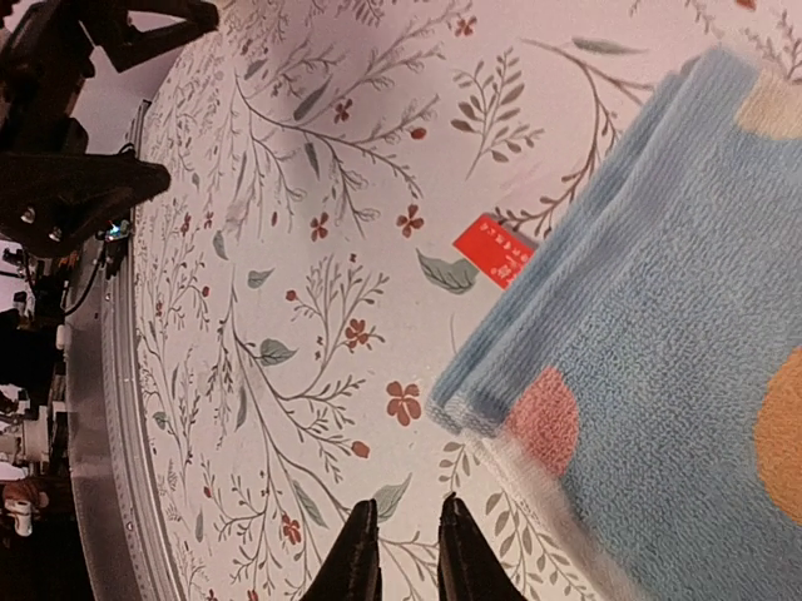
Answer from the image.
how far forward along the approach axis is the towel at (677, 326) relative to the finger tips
0.5 in

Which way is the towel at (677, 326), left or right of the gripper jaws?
right

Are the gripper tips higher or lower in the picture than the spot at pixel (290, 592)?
higher

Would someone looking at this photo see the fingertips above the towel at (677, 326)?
no

